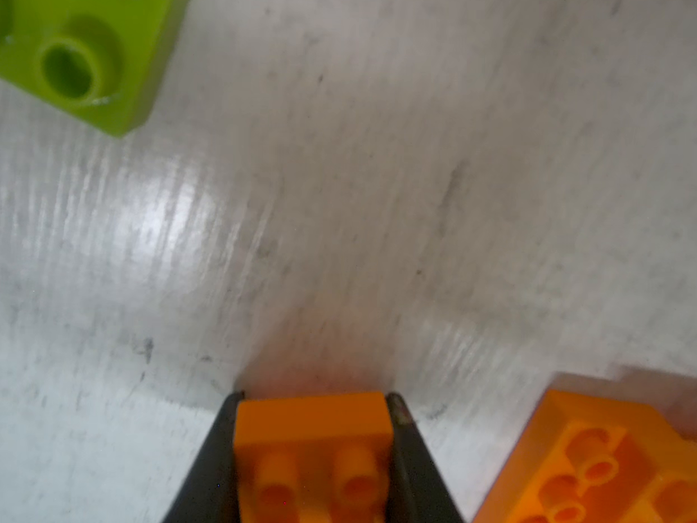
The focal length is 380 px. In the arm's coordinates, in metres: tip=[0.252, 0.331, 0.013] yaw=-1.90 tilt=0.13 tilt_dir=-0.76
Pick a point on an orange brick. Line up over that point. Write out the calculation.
Orange brick: at (310, 446)
Spot straight below the gripper: (315, 421)
Gap right in the picture: about -0.002 m
Gap up in the picture: about 0.012 m (measured in the arm's xy plane; from this camera angle, the point appears below the landing spot)
Picture right, in the arm's axes = (cos(yaw), sin(yaw)) = (cos(-1.90), sin(-1.90)) = (-0.323, -0.946)
Picture up, in the arm's axes = (-sin(yaw), cos(yaw)) = (0.946, -0.323)
Move = gap right * picture right + gap up * picture up = -0.002 * (-0.323, -0.946) + 0.012 * (0.946, -0.323) = (0.012, -0.002) m
New position = tip + move = (0.252, 0.331) + (0.012, -0.002) = (0.264, 0.329) m
Distance to move = sqrt(0.012^2 + (-0.002)^2) = 0.012 m
Already lined up (within 0.02 m)? 0.012 < 0.02, so yes
